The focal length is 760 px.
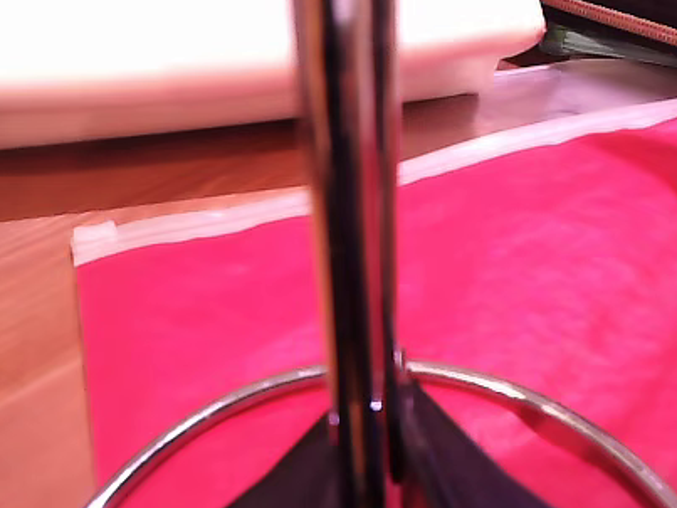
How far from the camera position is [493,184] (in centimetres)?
24.8

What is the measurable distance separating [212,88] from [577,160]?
124mm

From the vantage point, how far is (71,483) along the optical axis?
0.557 ft

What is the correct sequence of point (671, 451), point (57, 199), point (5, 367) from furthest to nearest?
point (57, 199), point (5, 367), point (671, 451)

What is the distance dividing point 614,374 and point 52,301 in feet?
0.499

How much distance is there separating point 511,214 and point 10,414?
150 mm

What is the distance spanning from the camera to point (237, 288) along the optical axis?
21.5 centimetres

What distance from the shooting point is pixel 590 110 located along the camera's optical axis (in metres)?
0.290

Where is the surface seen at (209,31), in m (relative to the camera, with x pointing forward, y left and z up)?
(0.234, 0.040, 0.068)

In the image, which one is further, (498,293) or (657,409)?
(498,293)

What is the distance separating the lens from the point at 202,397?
0.185 m

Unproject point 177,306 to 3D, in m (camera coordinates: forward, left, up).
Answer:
(0.210, 0.044, -0.014)

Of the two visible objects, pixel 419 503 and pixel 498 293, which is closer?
pixel 419 503

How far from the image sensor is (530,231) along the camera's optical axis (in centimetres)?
22.8

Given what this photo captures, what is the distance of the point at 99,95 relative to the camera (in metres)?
0.228

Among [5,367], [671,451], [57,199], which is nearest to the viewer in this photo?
[671,451]

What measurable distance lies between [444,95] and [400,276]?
0.089 meters

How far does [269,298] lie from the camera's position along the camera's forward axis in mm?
211

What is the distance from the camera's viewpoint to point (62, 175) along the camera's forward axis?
0.876ft

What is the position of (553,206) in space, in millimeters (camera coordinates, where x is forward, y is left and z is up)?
(238, -68, 15)

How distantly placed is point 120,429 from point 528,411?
0.095 m

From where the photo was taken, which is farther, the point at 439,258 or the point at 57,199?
the point at 57,199

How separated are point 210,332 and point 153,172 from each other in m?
0.087
